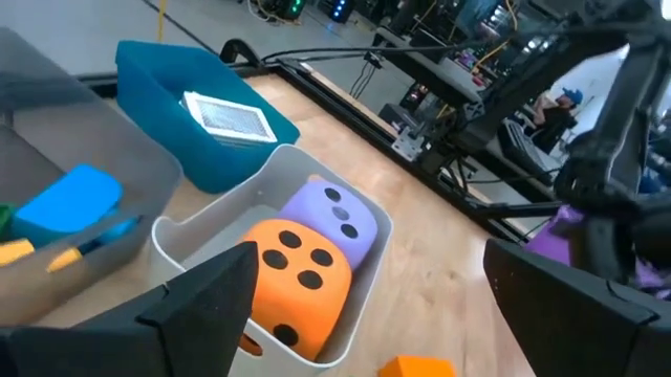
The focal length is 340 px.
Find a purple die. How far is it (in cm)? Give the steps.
Location: (325, 207)
Endpoints: (297, 192), (372, 244)
Size in pixels = sqrt((372 - 297)^2 + (244 - 192)^2) = 91 px
Real size ≈ 7.8 cm
Distance = focal length * real size / size in pixels = 340 * 7.8 / 91 = 29.1 cm
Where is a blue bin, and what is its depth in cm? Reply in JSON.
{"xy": [164, 71], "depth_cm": 41.0}
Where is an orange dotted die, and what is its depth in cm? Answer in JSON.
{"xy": [304, 282], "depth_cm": 21.3}
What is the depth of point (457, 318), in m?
0.416
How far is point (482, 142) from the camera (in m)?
0.615
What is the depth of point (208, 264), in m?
0.087
